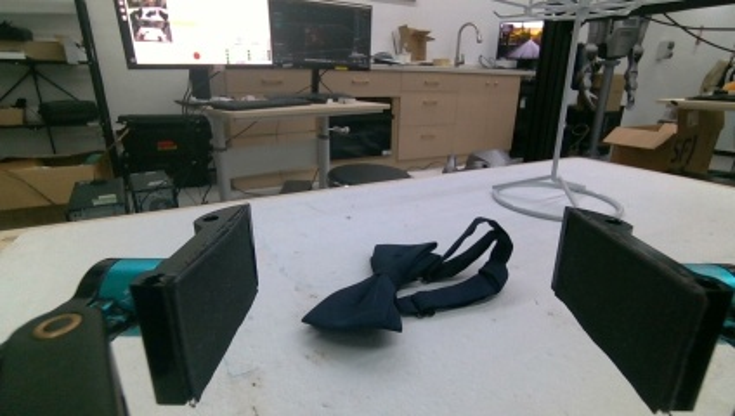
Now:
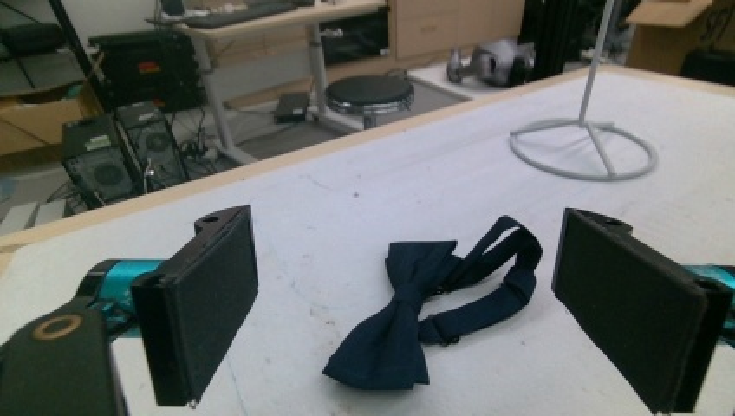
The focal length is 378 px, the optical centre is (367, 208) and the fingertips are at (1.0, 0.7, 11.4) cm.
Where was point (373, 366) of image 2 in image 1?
[350, 315]
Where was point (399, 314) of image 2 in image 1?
[378, 282]
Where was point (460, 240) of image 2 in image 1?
[440, 242]
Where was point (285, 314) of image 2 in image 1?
[271, 288]
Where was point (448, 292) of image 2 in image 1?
[426, 282]
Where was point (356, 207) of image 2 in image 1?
[348, 225]
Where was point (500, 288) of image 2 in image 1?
[474, 276]
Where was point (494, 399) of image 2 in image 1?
[464, 356]
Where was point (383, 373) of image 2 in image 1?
[359, 319]
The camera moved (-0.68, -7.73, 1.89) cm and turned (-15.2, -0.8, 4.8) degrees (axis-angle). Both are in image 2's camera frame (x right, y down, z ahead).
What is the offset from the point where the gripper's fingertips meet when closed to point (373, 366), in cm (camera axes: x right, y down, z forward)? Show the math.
Match in image 1: (350, 315)
Lens distortion: small
Without the rotation = (350, 315) rotated by (15.2, 0.8, -4.8) degrees = (360, 213)
Disparity in y = 213 - 366 = -153 px
Pixels from centre = 213 - 208 = 5 px
Depth = (focal length × move down - pixels from centre × move ahead) / disparity = (378 × (-7.73) - 5 × 1.89) / (-153) = (-2921.94 - 9.45) / (-153) = -2931.39 / (-153) = 19.2 cm
Right of the camera = (x - centre x) × depth / focal length = (373 - 367) × 19.2 / 378 = 0.3 cm
Down from the camera = (y - centre y) × depth / focal length = (366 - 208) × 19.2 / 378 = 8.0 cm
Offset = (right, down, depth) - fingertips = (0.3, 8.0, 19.2) - (1.0, 0.7, 11.4) = (-0.7, 7.3, 7.8) cm
Is that point where the fingertips would close? no
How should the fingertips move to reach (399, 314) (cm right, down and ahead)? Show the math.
Match in image 1: (378, 282)
Lens distortion: small
Without the rotation = (378, 282) rotated by (15.2, 0.8, -4.8) degrees = (385, 179)
Disparity in y = 179 - 314 = -135 px
Pixels from centre = 179 - 208 = -29 px
Depth = (focal length × move down - pixels from centre × move ahead) / disparity = (378 × (-7.73) - (-29) × 1.89) / (-135) = (-2921.94 - (-54.81)) / (-135) = -2867.13 / (-135) = 21.2 cm
Right of the camera = (x - centre x) × depth / focal length = (399 - 367) × 21.2 / 378 = 1.8 cm
Down from the camera = (y - centre y) × depth / focal length = (314 - 208) × 21.2 / 378 = 5.9 cm
Offset = (right, down, depth) - fingertips = (1.8, 5.9, 21.2) - (1.0, 0.7, 11.4) = (0.8, 5.2, 9.8) cm
Is that point where the fingertips would close? no
